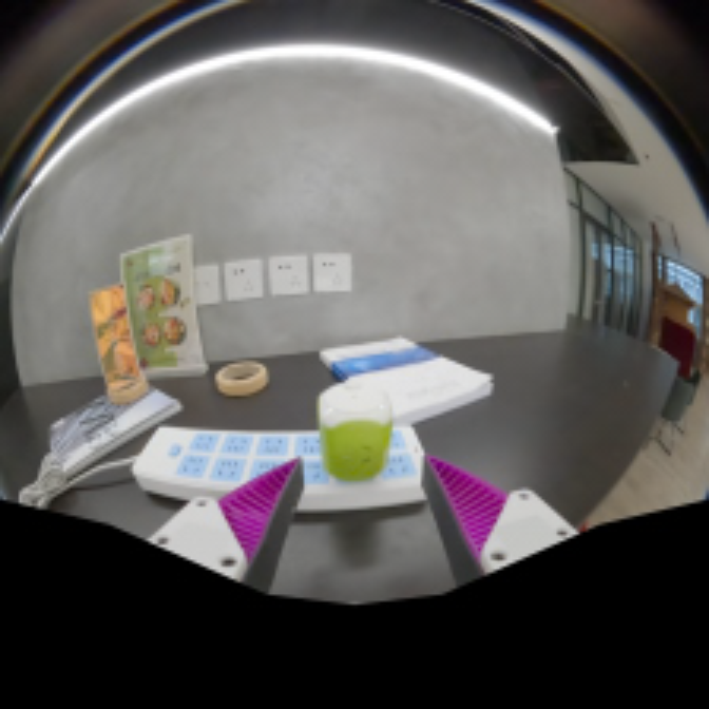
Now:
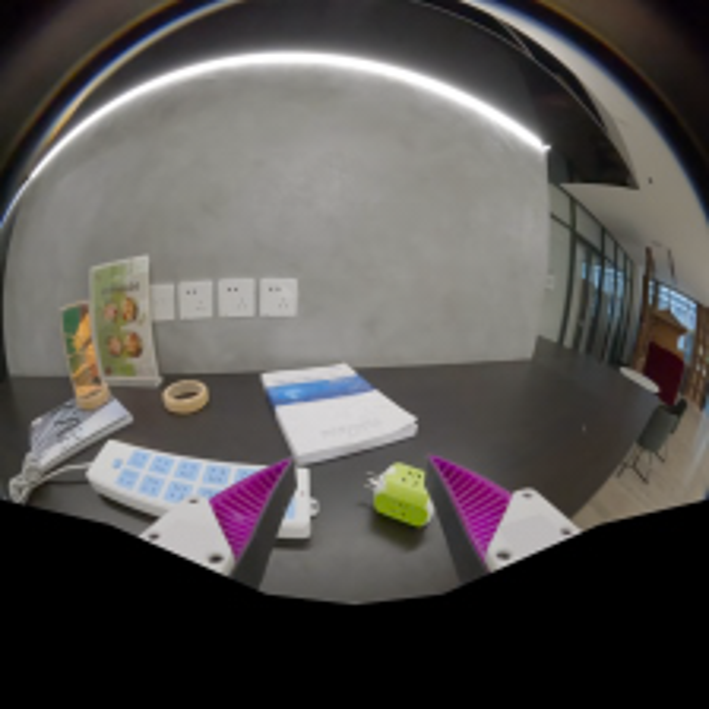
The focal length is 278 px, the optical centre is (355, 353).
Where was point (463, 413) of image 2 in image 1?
[524, 374]
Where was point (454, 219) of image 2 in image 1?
[487, 196]
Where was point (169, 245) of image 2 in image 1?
[211, 225]
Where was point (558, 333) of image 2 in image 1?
[577, 311]
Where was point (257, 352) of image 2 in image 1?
[313, 331]
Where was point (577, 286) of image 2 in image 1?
[590, 264]
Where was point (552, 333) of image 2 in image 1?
[573, 310]
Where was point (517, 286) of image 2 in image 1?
[547, 259]
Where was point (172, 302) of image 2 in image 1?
[217, 283]
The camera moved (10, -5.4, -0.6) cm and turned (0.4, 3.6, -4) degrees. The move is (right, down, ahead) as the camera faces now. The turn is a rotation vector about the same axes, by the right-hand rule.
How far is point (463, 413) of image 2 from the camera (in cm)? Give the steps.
In image 1: (524, 374)
Lens distortion: too large to triangulate
Depth by eye: about 55.4 cm
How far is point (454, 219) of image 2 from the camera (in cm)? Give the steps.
In image 1: (487, 196)
Lens distortion: too large to triangulate
Depth by eye: about 69.1 cm
